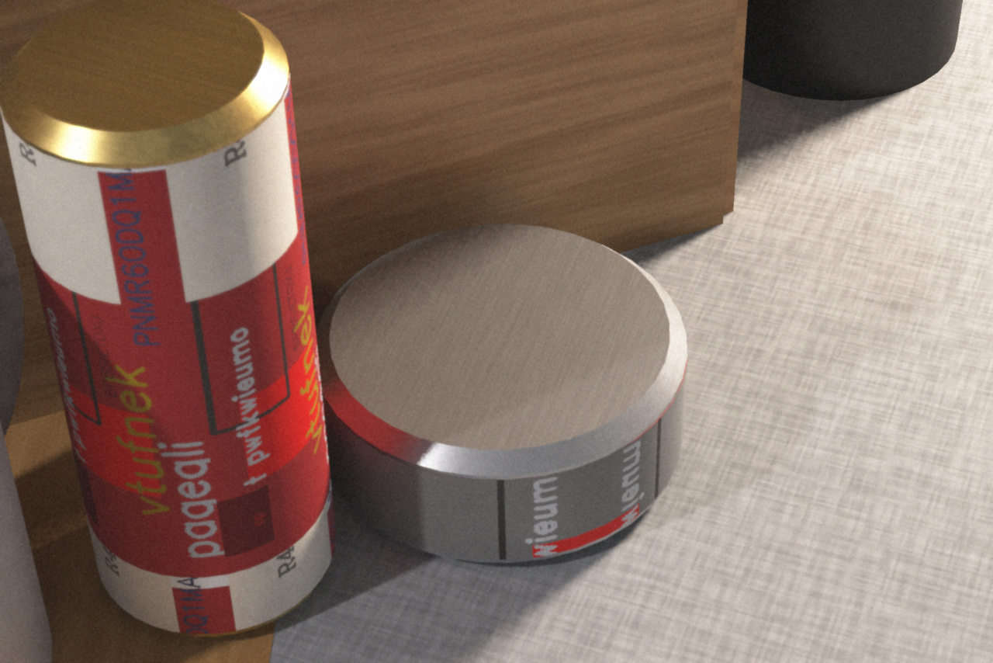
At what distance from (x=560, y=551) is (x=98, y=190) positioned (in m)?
0.146

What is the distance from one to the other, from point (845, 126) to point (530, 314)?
0.153 metres

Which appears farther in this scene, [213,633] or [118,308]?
[213,633]

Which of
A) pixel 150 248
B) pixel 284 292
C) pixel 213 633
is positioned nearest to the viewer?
pixel 150 248

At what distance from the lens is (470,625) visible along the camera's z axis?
1.518 ft

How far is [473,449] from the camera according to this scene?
1.488 feet

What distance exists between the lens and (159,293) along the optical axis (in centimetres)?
39.2

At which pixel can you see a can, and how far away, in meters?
(178, 304), 0.395 meters

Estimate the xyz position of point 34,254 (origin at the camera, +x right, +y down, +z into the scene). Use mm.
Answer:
(-88, -15, 404)

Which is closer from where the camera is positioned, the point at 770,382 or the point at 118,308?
the point at 118,308

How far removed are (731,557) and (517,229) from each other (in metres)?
0.094

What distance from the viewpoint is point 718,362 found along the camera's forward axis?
0.524 meters

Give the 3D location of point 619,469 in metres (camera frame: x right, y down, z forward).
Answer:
(0.027, 0.030, 0.464)

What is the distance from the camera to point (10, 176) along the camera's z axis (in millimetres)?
469

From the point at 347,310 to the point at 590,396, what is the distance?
62 mm

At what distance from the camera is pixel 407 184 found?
20.25 inches

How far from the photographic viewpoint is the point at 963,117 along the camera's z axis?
0.599 m

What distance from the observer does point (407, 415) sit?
1.515 ft
